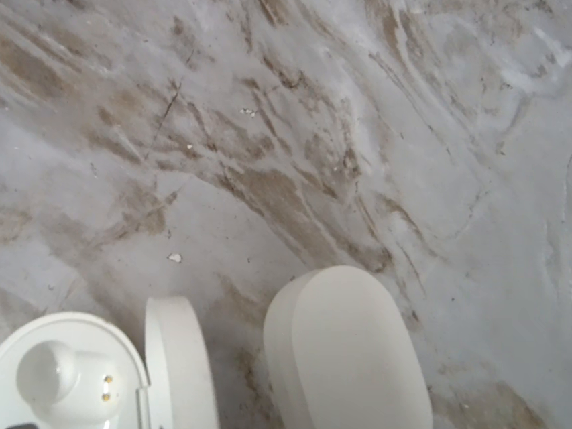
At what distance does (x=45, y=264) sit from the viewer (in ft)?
0.39

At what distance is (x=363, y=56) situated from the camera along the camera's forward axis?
20.4 cm

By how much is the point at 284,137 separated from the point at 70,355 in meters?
0.10

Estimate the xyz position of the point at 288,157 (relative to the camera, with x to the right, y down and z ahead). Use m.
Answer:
(0.000, -0.020, 0.171)

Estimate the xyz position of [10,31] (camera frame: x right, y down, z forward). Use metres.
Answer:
(-0.088, -0.055, 0.129)

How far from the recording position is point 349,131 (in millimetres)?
189

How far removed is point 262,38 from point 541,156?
0.499 feet

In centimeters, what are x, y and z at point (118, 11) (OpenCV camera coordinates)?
(-5.9, -6.7, 14.9)

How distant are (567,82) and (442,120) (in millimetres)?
102

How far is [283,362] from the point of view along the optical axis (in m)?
0.13

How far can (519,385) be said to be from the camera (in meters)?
0.20

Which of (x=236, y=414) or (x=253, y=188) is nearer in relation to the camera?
(x=236, y=414)

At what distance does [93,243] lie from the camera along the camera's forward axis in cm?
12.8

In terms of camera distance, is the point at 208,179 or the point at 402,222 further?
the point at 402,222

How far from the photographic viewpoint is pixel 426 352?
181 mm

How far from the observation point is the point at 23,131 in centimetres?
12.4

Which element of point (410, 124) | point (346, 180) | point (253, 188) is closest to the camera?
point (253, 188)

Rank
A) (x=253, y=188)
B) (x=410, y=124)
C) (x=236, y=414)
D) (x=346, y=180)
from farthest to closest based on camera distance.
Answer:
(x=410, y=124) → (x=346, y=180) → (x=253, y=188) → (x=236, y=414)

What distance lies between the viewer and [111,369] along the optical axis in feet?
0.33

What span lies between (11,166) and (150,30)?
67 millimetres

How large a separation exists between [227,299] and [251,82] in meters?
0.08

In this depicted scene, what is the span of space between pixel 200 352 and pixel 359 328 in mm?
67
